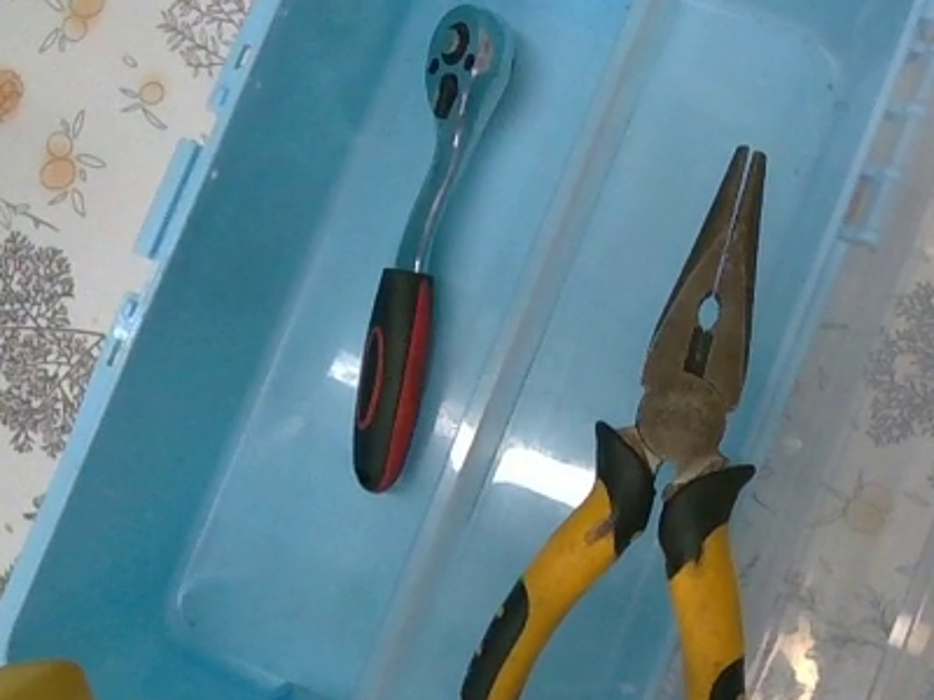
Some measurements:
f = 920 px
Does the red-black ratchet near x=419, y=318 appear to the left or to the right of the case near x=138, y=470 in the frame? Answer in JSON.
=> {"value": "right"}
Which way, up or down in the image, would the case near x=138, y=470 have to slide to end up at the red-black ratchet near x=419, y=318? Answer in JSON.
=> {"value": "up"}
